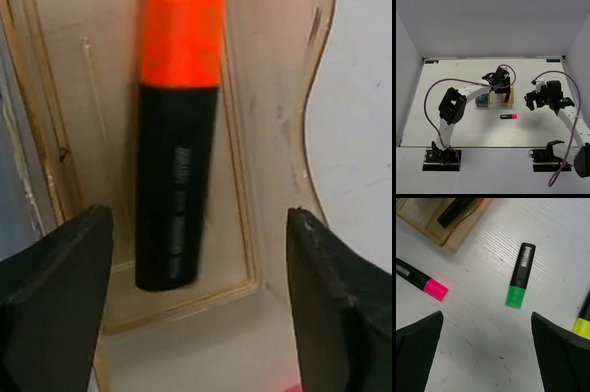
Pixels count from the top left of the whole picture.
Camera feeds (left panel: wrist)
Q1. Check if the orange-capped highlighter seen at (175,137) is closer to camera than point (55,290).
A1. No.

Q2. Which is closer to where the photo was taken from, point (121,319) or point (190,67)? Tell me briefly.
A2. From the camera's viewpoint, the closer of point (121,319) and point (190,67) is point (190,67).

Q3. Which is the more faraway one, point (45,19) or point (314,319)? Tell me briefly.
A3. Measured from the camera, the farther of point (45,19) and point (314,319) is point (45,19).

Q4. Estimate the camera's range to point (84,7). Tell me briefly.
A4. Point (84,7) is at a depth of 18.1 cm.

Q5. Guess how far point (87,51) is from the lens. Tell me briefly.
A5. Looking through the camera, point (87,51) is about 18.6 cm away.

